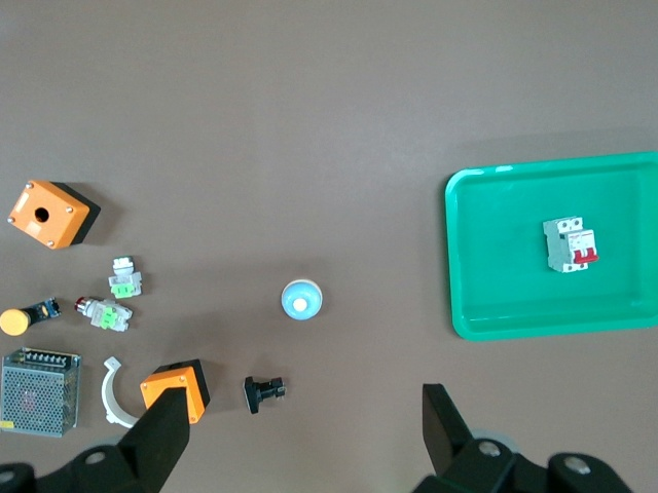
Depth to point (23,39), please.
60.0cm
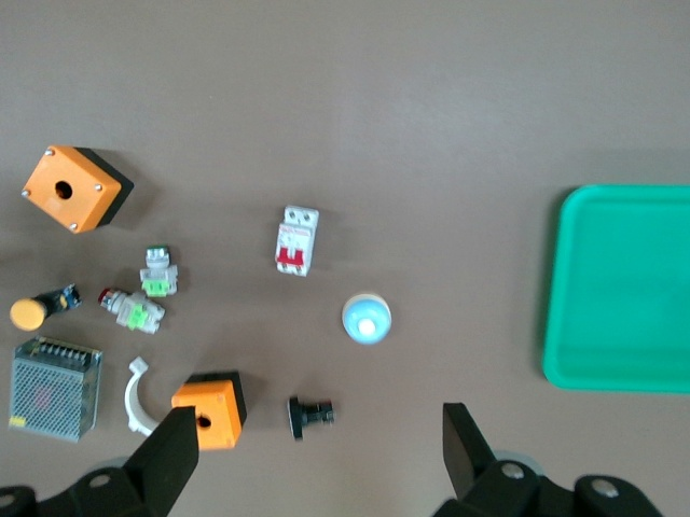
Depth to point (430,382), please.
58.9cm
